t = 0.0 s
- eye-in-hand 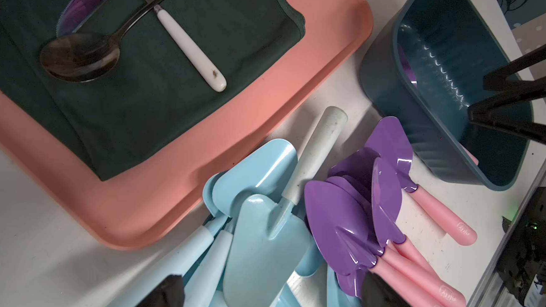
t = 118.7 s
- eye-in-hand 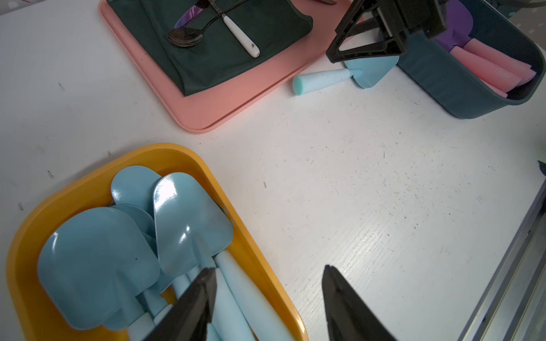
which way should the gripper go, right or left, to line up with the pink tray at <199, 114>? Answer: left
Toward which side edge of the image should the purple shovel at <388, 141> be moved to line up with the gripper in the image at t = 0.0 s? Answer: left
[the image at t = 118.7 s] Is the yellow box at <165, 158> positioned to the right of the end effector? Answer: No
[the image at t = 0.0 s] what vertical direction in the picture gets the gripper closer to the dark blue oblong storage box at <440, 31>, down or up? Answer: up
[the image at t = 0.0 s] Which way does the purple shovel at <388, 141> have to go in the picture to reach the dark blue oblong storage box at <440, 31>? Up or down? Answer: up
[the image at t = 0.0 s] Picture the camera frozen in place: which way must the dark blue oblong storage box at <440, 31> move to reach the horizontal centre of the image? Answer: left
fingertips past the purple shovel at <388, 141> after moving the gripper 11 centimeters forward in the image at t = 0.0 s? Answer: No
